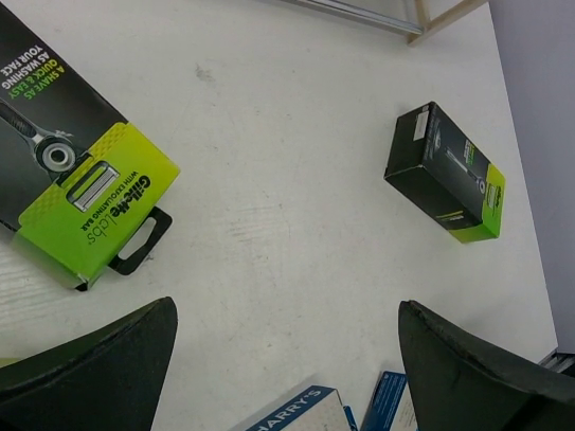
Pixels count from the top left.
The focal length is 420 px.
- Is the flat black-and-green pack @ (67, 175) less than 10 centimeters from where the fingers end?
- No.
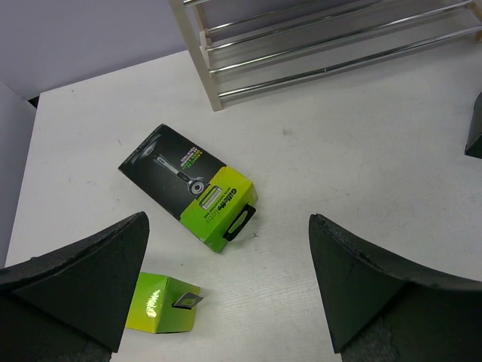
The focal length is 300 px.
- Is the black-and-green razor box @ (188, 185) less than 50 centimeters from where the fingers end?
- Yes.
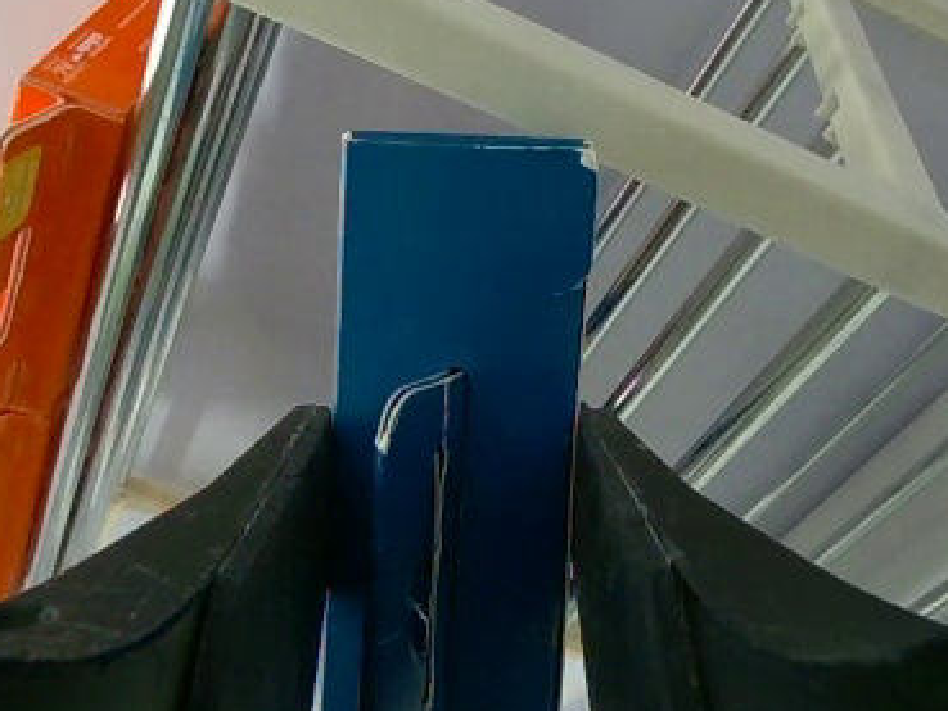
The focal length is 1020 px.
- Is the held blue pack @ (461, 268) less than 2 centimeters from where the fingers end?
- No.
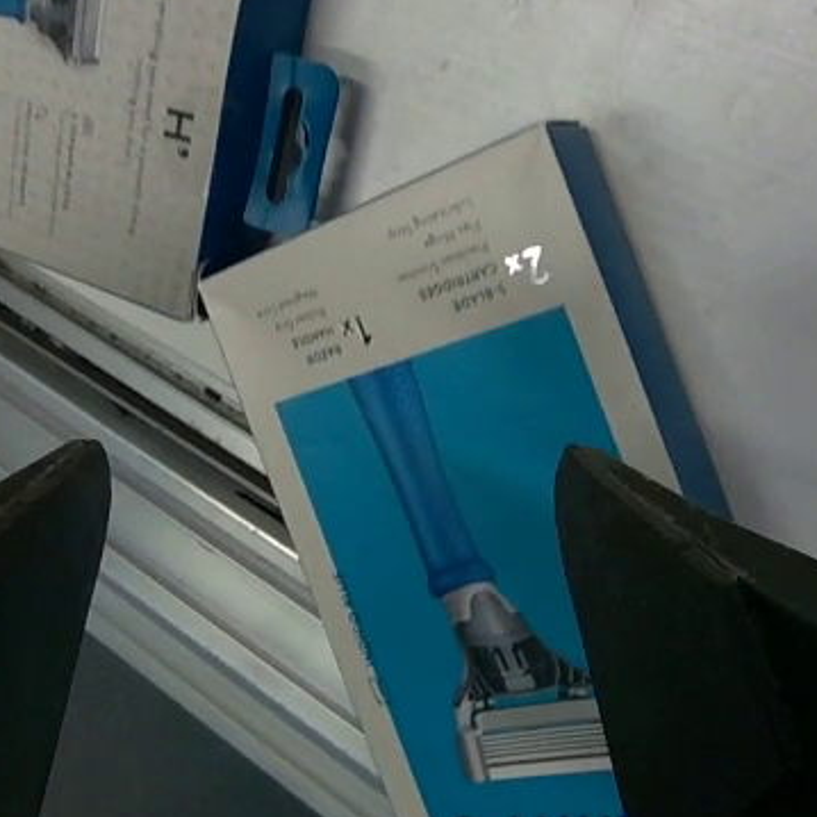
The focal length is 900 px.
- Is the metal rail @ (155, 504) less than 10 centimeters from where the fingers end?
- No.
